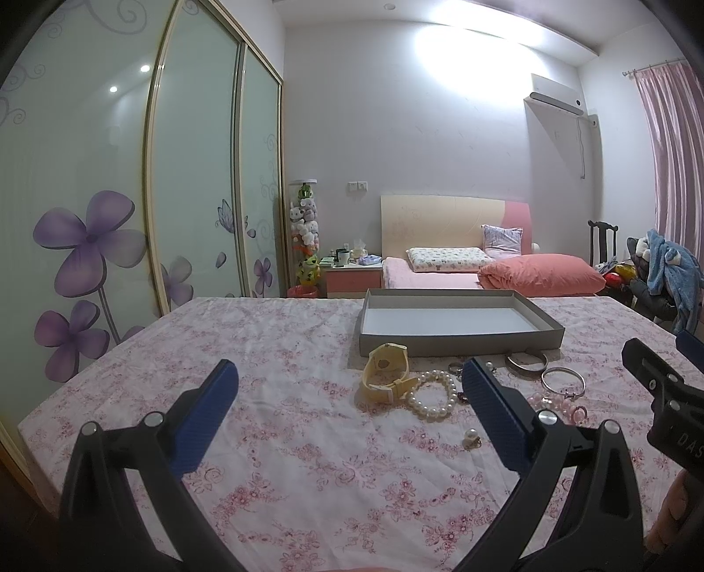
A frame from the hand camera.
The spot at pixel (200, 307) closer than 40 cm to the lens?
No
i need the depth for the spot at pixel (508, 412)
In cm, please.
About 6.9 cm from the camera.
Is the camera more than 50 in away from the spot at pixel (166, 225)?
No
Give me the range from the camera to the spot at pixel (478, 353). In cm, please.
It's about 34.5 cm away.
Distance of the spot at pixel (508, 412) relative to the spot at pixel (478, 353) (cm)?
About 31.0 cm, straight-line.
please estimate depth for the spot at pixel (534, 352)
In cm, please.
Roughly 32.6 cm from the viewpoint.
